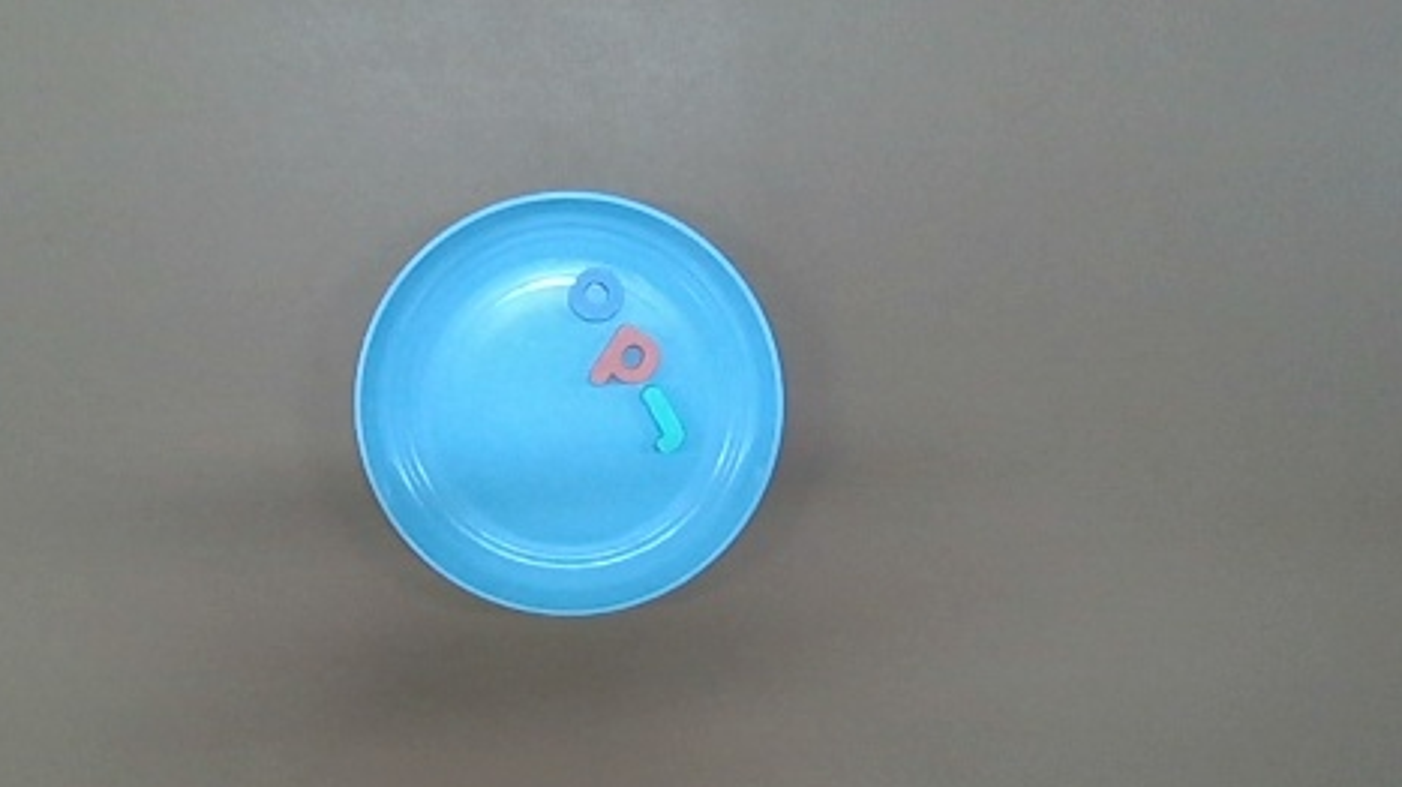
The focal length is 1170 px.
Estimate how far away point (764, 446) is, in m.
0.544
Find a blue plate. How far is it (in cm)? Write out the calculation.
Position in the image: (565, 370)
Edges: (355, 404), (782, 404)
Apparent span = 782 - 355 = 427 px
Real span ≈ 19.7 cm
Depth = focal length · real span / apparent span = 1170 · 19.7 / 427 = 54.0 cm
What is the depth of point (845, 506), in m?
0.574
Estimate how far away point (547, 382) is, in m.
0.552
